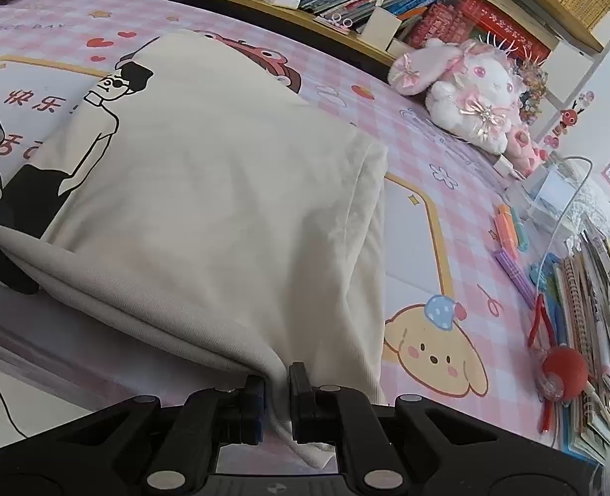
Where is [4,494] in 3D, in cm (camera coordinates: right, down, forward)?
(-4.8, 3.9, 3.5)

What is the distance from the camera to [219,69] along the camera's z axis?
0.931 feet

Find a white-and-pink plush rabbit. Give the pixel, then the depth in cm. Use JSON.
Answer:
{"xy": [470, 88], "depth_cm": 50.3}

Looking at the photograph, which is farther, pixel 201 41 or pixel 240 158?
pixel 201 41

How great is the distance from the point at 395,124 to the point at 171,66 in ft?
1.02

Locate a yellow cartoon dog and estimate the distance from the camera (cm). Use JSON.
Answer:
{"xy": [435, 351], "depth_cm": 24.5}

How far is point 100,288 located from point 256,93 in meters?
0.22

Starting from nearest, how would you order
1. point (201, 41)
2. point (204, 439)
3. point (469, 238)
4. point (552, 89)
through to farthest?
point (204, 439), point (201, 41), point (469, 238), point (552, 89)

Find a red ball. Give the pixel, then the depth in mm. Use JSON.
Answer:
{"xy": [564, 368], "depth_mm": 251}

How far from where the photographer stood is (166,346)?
0.12 m

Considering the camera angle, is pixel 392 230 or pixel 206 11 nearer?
pixel 392 230

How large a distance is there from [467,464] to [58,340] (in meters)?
0.18

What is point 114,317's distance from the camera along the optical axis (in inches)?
4.58

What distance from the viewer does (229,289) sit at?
0.17m

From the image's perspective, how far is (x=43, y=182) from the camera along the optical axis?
16.6 centimetres

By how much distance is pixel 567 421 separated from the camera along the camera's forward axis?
0.829 feet

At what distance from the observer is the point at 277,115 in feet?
0.90

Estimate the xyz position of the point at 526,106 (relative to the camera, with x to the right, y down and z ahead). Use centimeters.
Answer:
(43.9, -28.8, 59.8)

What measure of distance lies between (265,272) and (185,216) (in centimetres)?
5.0

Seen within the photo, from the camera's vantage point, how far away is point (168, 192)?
18.7cm

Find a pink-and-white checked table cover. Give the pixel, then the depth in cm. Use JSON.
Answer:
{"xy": [450, 232], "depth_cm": 35.3}
